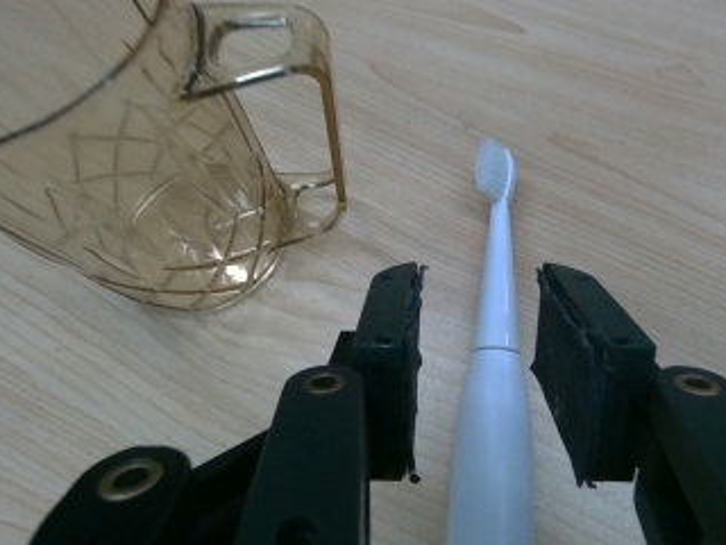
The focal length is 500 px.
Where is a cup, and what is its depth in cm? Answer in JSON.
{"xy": [132, 187], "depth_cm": 12.2}
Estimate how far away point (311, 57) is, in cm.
11.9
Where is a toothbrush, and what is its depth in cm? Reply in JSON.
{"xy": [493, 487], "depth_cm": 14.3}
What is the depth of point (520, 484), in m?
0.145
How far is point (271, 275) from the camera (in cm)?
18.9
